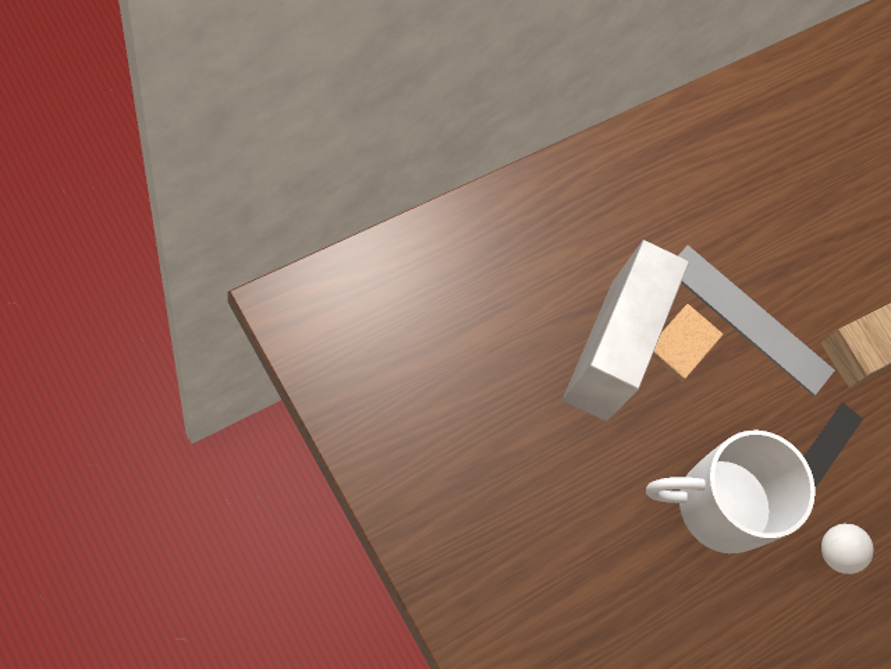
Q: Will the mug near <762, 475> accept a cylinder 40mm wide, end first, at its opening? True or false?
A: true
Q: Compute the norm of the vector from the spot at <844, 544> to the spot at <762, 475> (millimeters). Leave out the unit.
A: 89
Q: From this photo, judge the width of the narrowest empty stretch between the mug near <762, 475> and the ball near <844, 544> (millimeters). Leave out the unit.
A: 40
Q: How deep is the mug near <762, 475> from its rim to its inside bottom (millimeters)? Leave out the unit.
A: 78
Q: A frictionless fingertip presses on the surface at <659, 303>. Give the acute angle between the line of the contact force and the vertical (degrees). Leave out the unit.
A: 0
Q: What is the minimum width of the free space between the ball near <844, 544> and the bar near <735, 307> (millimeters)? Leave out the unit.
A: 125
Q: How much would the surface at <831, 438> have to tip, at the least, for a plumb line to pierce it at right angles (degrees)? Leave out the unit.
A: 0
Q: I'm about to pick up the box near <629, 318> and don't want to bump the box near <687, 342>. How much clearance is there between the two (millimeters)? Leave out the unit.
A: 8
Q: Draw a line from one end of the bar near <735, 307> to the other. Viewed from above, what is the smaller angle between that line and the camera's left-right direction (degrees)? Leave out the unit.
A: 42
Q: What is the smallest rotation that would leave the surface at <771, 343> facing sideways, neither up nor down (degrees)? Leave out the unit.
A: 90
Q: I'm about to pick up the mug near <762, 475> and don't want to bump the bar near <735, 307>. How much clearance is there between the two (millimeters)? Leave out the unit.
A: 99
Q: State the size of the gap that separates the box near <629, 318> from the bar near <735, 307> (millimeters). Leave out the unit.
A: 34
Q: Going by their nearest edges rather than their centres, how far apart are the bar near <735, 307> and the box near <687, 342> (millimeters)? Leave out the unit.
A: 18
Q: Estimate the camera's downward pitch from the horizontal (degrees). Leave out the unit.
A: 67
